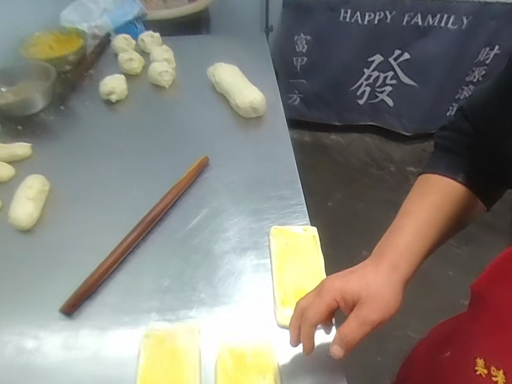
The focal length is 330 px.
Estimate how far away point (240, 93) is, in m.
0.862
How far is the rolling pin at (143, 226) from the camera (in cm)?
62.3
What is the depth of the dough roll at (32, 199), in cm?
64.9
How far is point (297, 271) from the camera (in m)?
0.557
